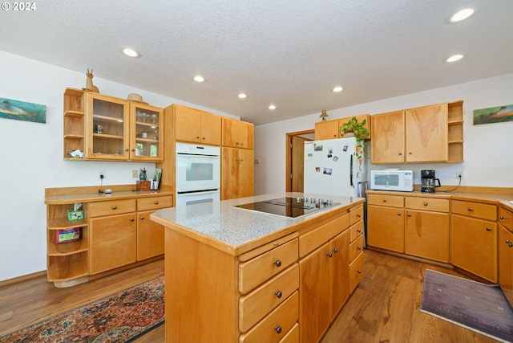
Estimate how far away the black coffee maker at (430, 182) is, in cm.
279.1
